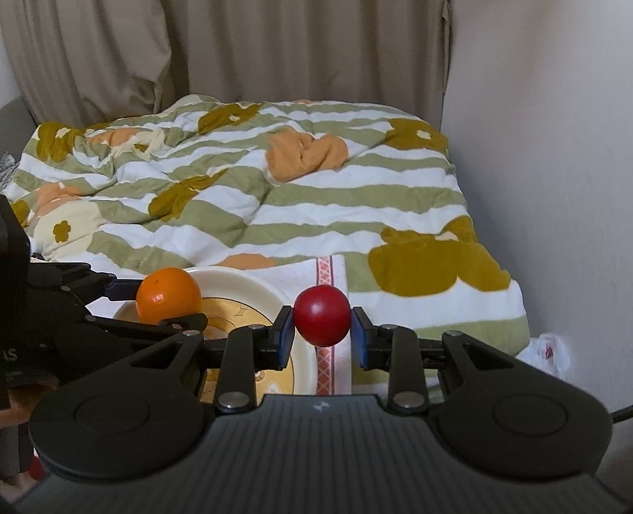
**Question:** From where this photo was taken, how far away is the striped quilt at (x=276, y=204) (cm)? Tell me briefly.
**Answer:** Depth: 67.4 cm.

**Question:** Give me the range from the camera to the small red fruit at (x=322, y=314). In cm, please. Tell me briefly.
**Answer:** The small red fruit at (x=322, y=314) sits about 13.4 cm away.

**Question:** Which is at a greater distance from the camera, the curtain at (x=236, y=49) or the point at (x=538, y=342)? Tell me briefly.
**Answer:** The curtain at (x=236, y=49) is more distant.

**Question:** Is the plate at (x=252, y=282) nearer the camera than the point at (x=110, y=449), or is it the reverse? Tell me briefly.
**Answer:** The point at (x=110, y=449) is in front.

**Question:** I'd like to know which is nearer the camera: the point at (x=166, y=73) or the point at (x=81, y=192). Tell me briefly.
**Answer:** The point at (x=81, y=192) is nearer the lens.

**Question:** What is the direct line distance between the striped quilt at (x=276, y=204) and the small red fruit at (x=322, y=314) (cm)? Tell me briefly.
**Answer:** Around 56.7 cm, point to point.

**Question:** In this photo, does the point at (x=112, y=159) lie less than 40 cm from the point the shot was taken from?
**Answer:** no

